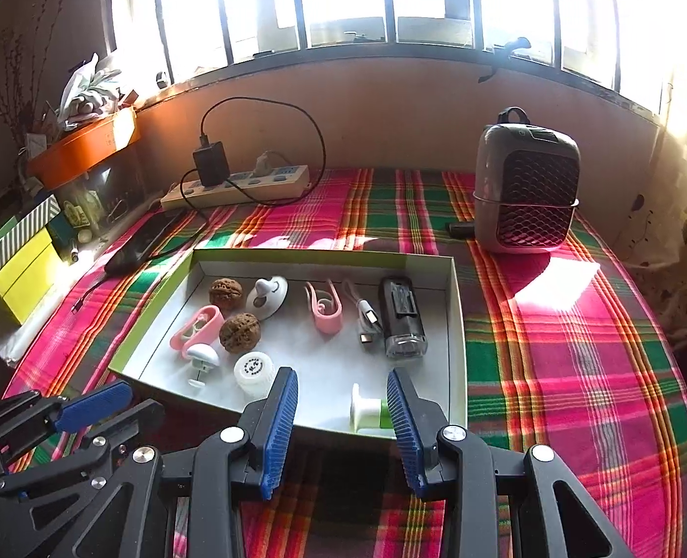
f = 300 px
What's the camera's distance to point column 205, row 397 in cm? No need to be exact. Number only.
Answer: 19
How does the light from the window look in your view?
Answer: Very bright and overexposed
I need to know which is nearer the camera, the grey heater seen at column 527, row 187 or the power strip seen at column 243, row 184.
Answer: grey heater
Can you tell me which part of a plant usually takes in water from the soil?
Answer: The roots
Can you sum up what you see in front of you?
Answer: A shallow box of small items, including walnuts and pink and white plastic pieces, sits on a bright plaid tablecloth near a window, with my black and blue gripper fingers in the foreground.
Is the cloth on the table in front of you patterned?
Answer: Yes, it's plaid
